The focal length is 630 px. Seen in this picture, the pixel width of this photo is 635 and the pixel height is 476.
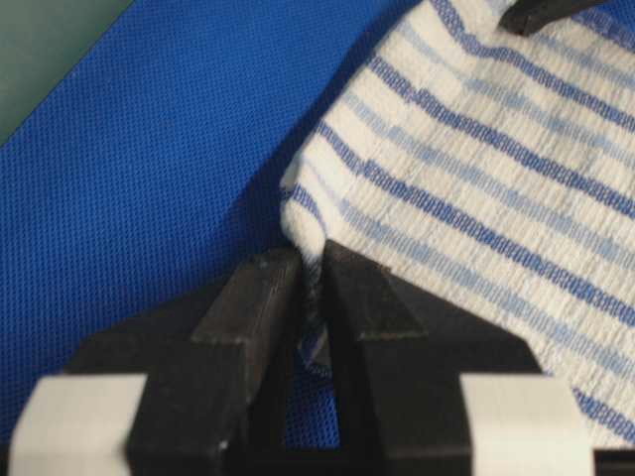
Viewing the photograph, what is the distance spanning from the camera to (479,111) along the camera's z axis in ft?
0.564

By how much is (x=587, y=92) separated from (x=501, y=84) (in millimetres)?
23

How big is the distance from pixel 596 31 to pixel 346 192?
0.088 m

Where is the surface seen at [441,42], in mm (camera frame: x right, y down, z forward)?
(37, -53, 175)

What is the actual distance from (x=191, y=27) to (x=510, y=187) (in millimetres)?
105

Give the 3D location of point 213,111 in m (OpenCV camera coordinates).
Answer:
(-0.026, -0.035, 0.179)

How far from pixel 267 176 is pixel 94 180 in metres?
0.047

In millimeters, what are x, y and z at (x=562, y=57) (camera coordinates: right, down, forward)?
(72, -50, 177)

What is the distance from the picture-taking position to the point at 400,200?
0.536ft

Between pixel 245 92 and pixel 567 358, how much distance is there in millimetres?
122

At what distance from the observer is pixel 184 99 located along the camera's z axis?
0.181m

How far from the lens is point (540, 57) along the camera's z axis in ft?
0.582

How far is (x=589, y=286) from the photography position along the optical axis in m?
0.154

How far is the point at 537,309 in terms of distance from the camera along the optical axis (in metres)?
0.108

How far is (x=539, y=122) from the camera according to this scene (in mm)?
170

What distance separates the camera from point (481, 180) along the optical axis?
0.164 metres

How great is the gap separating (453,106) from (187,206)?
0.078m

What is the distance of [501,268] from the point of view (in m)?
0.156
